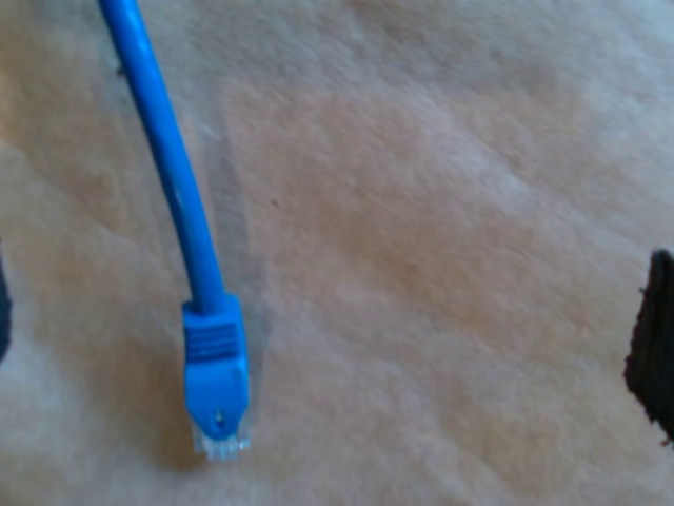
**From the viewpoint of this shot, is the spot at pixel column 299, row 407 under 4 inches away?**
no

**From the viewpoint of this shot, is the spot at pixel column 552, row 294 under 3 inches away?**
no

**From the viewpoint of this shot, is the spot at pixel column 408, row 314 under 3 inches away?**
no

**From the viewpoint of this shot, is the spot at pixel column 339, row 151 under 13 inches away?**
yes

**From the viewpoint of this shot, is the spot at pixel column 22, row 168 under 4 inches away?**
no

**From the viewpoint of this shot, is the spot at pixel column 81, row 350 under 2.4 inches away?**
no

